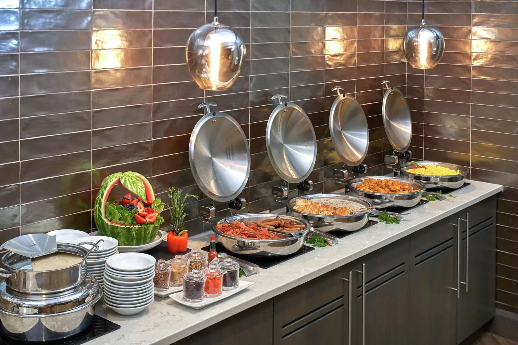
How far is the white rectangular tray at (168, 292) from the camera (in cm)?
228.9
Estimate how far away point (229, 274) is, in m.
2.320
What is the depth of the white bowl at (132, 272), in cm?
209.8
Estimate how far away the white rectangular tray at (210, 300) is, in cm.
221.7
